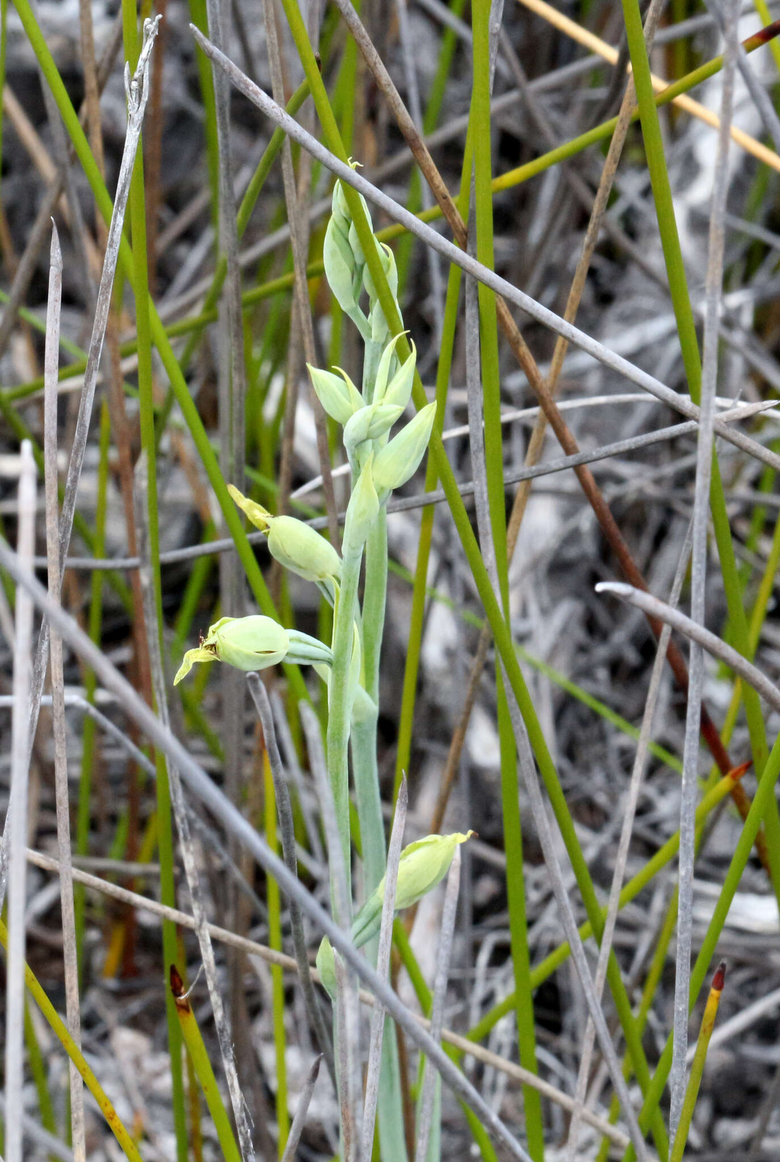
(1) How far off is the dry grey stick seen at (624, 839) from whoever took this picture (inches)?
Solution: 9.2 inches
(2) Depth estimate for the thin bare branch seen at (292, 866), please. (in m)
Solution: 0.204 metres
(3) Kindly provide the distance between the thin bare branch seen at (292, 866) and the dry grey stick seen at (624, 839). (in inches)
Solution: 2.3 inches
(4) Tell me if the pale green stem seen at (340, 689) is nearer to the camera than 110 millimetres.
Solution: no
